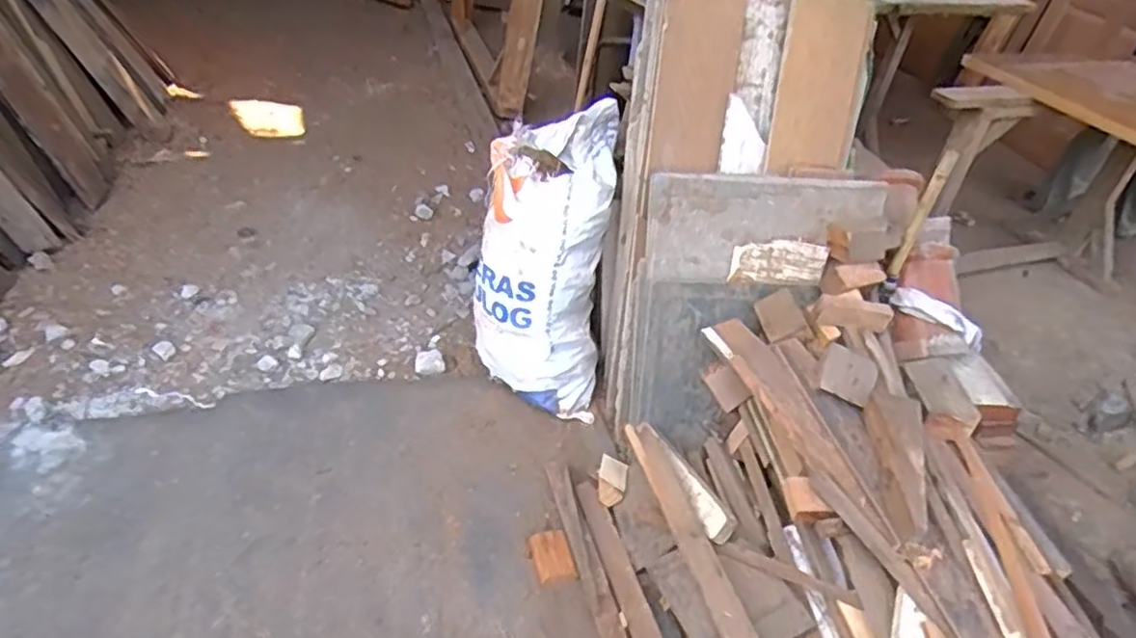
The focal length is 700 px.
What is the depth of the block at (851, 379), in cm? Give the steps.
Endpoints: (819, 360), (874, 387)
Actual size: about 12.6 cm
Apparent size = sqrt((874 - 819)^2 + (387 - 360)^2) = 61 px
Depth = focal length * actual size / apparent size = 700 * 12.6 / 61 = 144.6 cm
